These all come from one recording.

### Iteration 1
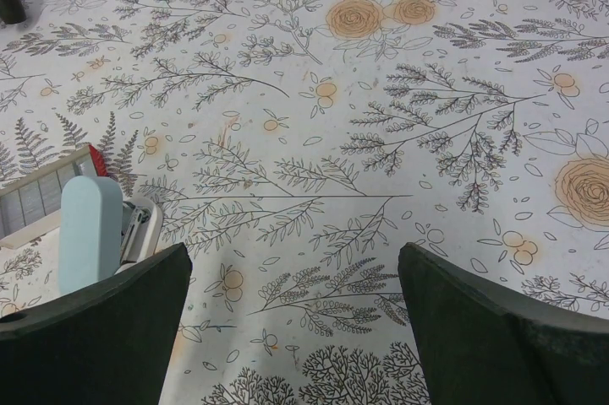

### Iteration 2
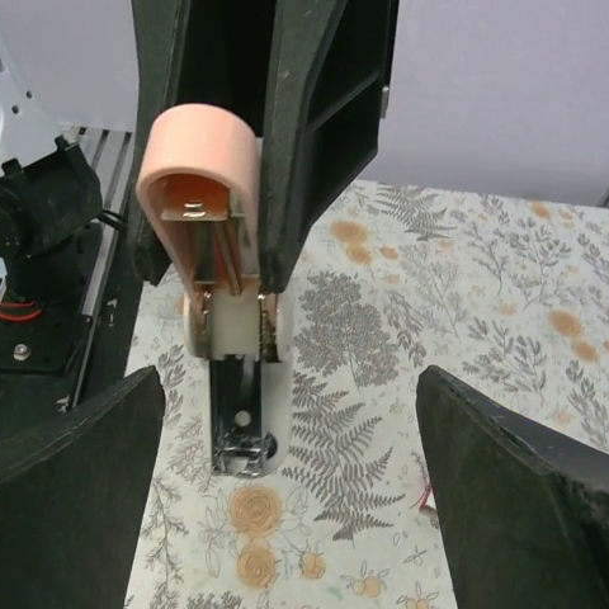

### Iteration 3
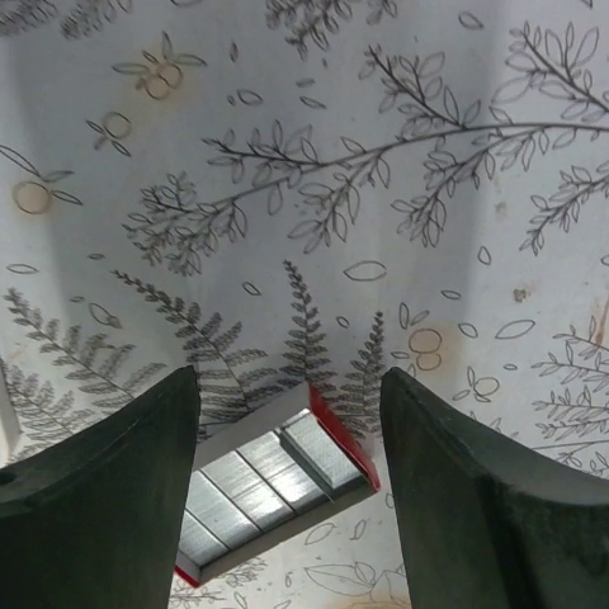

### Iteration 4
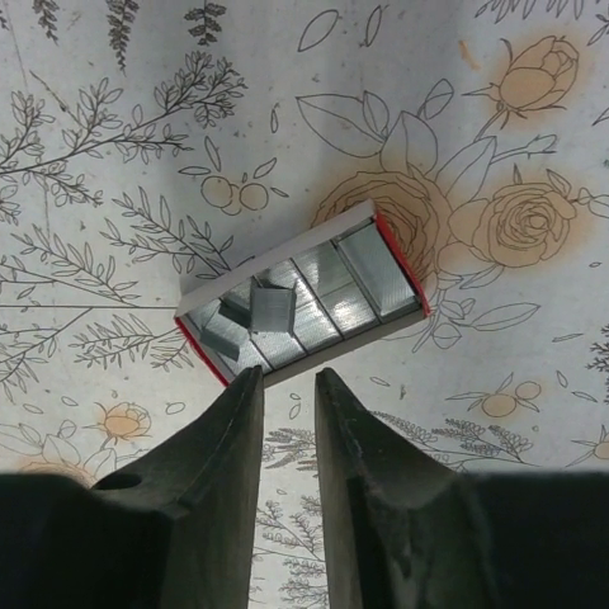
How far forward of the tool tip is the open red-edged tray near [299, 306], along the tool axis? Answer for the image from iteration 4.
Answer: about 29 mm
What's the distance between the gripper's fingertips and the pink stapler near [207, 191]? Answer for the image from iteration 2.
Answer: about 61 mm
